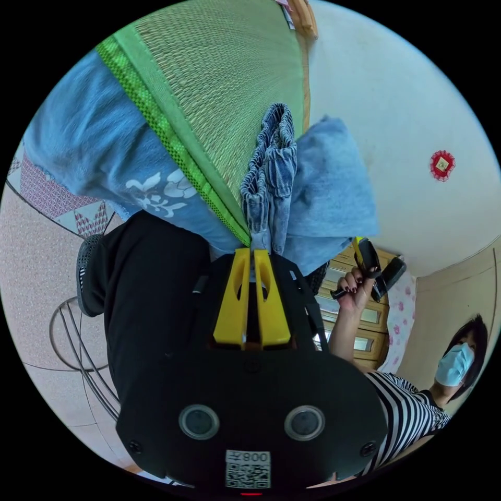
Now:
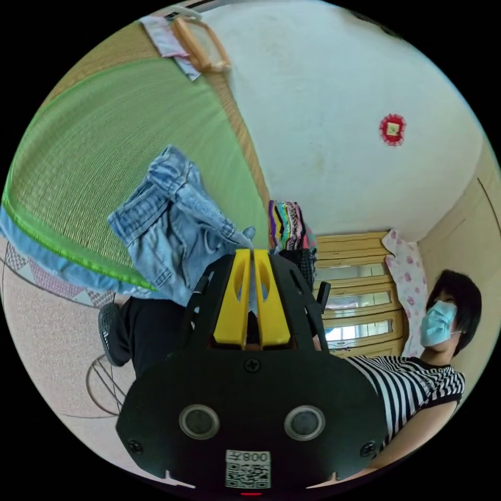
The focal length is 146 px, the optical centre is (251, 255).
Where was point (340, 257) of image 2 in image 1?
[345, 262]
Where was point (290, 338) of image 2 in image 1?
on the gripper
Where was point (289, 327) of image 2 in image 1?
on the gripper
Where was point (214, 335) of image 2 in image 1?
on the gripper
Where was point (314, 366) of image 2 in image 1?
on the gripper
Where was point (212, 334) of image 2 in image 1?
on the gripper
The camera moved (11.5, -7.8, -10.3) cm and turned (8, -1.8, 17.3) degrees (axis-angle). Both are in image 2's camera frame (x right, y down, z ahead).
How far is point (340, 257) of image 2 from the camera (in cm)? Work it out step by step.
Match in image 1: (345, 262)
Lens distortion: too large to triangulate
Estimated depth: about 175.0 cm
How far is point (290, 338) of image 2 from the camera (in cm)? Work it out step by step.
Match in image 1: it moves with the camera, so can't triangulate
Estimated depth: about 6.3 cm
